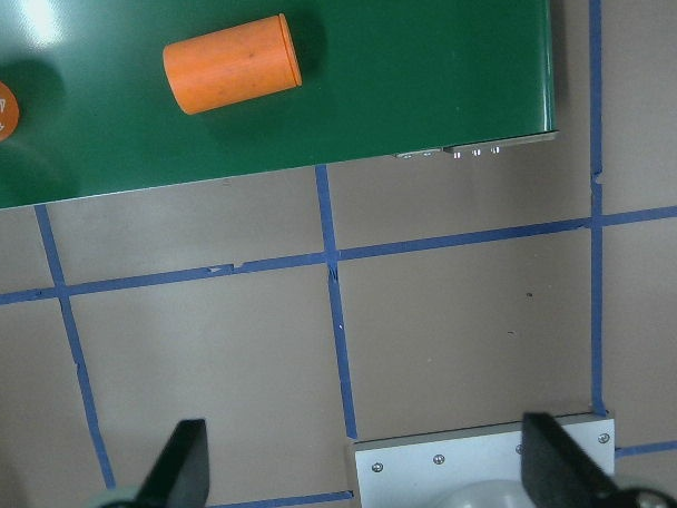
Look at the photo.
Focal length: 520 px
Query: How far is it from the fingertips to the orange cylinder near column 239, row 62 in meters? No need to be exact. Reply in plain English.
Result: Distance from the claw tips to the orange cylinder near column 239, row 62 is estimated at 0.25 metres.
